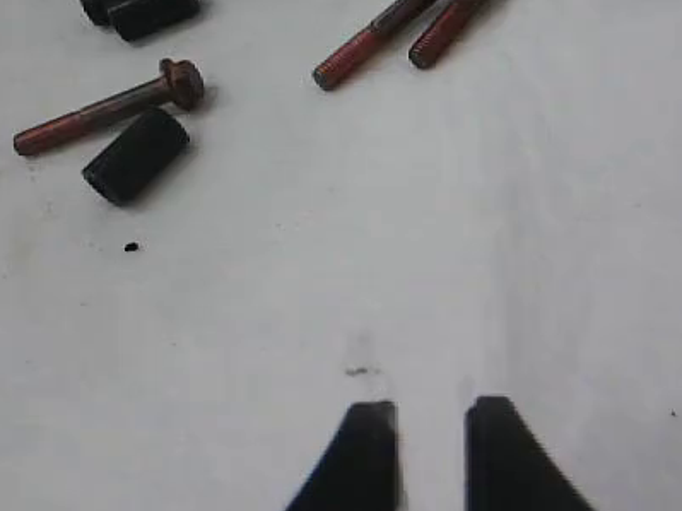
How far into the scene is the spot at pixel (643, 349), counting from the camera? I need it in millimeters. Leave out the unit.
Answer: 208
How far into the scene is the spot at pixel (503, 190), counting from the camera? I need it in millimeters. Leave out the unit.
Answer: 255
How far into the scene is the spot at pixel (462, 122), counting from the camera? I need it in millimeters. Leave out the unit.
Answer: 275
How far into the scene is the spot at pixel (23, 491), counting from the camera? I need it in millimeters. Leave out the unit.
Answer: 244
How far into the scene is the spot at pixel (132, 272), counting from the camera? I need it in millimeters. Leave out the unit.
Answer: 278
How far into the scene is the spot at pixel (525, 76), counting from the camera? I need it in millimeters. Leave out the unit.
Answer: 279
